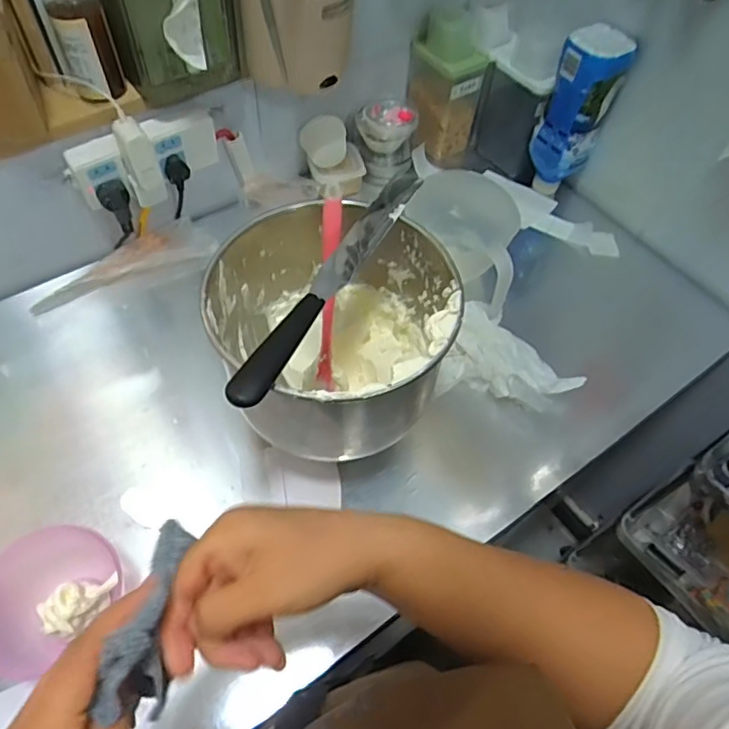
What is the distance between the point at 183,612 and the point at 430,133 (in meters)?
0.865

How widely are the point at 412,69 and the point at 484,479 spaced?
0.973 metres

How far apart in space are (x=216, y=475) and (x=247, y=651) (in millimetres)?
340

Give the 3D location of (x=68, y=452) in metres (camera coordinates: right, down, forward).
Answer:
(-0.335, 0.100, 0.649)

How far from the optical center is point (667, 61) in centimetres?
79.0

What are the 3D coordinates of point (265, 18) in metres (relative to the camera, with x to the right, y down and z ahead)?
(-0.111, -0.387, 0.642)

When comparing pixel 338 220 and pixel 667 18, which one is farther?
pixel 667 18

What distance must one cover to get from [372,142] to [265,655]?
79.6 centimetres

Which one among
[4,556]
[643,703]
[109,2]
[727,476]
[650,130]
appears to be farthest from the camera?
[650,130]

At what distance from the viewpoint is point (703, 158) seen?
79.9cm

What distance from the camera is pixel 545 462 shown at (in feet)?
4.394

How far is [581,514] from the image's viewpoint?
136.8cm

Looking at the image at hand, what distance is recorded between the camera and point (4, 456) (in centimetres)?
64.7

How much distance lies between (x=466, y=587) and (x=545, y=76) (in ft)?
2.741

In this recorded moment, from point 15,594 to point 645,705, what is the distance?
19.98 inches

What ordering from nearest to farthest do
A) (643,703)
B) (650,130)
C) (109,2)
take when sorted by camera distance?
(643,703)
(109,2)
(650,130)

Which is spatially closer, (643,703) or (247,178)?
(643,703)

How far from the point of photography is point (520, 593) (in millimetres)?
331

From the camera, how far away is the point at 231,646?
30.7 cm

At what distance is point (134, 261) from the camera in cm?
78.0

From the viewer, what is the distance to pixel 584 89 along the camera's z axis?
79.9 centimetres

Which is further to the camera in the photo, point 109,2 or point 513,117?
point 513,117

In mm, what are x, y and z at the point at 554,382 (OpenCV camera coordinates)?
(234, 22, 708)
